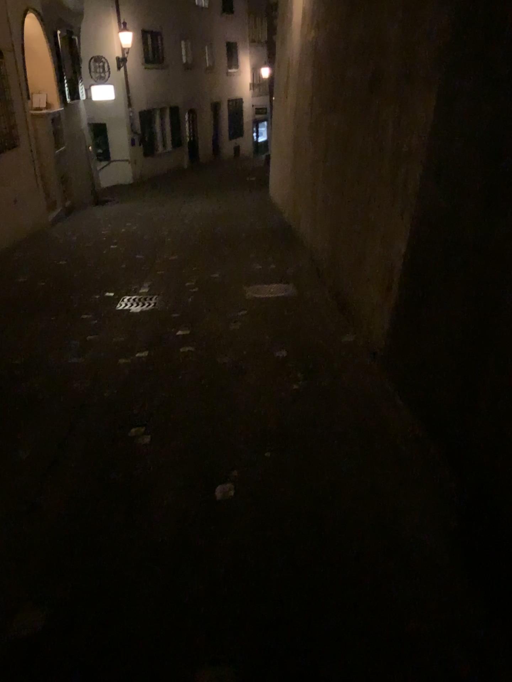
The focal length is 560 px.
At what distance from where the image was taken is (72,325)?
4.60 metres

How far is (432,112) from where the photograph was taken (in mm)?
2359

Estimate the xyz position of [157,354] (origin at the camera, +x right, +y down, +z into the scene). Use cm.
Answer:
(-68, 14, 393)

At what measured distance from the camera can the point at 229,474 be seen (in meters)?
2.44

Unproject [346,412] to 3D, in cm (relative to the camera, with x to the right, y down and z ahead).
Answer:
(47, 41, 292)

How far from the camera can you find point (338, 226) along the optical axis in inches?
184

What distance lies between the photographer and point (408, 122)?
2.79 m

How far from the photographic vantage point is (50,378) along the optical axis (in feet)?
11.8

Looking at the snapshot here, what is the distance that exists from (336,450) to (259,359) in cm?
125

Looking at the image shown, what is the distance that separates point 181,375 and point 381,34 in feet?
7.70

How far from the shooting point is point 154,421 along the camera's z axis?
2.98 m

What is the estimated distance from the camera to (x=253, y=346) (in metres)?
3.98

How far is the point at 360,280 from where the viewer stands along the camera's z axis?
12.9 ft

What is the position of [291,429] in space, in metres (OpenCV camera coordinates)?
(0.18, 0.47, 2.80)
